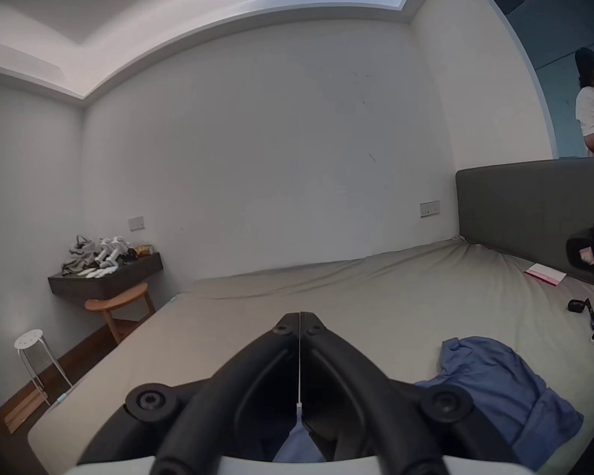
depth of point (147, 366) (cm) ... 54
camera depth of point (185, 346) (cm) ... 68
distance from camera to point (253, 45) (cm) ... 110
